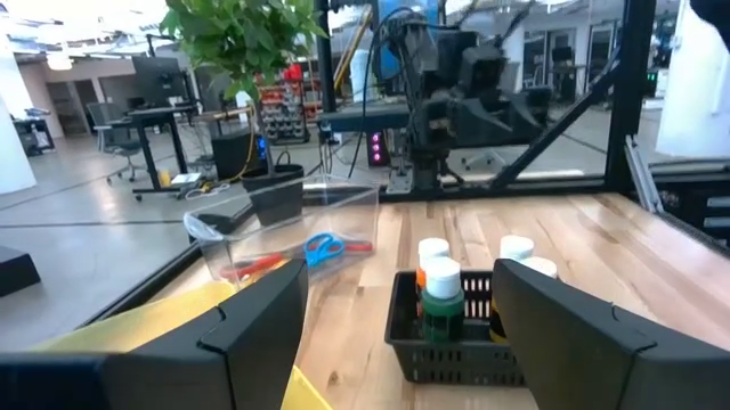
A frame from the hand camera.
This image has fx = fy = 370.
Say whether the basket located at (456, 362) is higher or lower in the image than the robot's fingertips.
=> lower
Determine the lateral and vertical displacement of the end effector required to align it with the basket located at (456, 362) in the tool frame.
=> 2.3 inches right, then 6.1 inches down
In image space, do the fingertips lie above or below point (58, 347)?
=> above
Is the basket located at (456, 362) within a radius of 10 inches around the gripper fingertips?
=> yep
